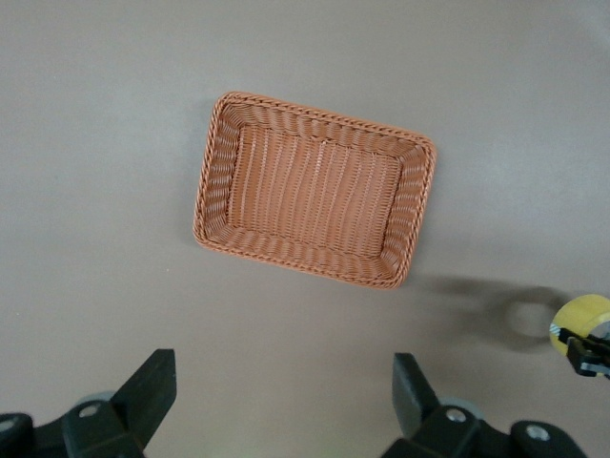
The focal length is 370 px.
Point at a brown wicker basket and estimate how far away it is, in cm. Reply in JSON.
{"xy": [215, 181], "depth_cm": 58.4}
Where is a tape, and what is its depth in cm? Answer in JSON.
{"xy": [580, 320], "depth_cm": 49.4}
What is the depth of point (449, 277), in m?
0.640
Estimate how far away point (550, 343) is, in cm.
65.3
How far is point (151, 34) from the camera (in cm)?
59.5
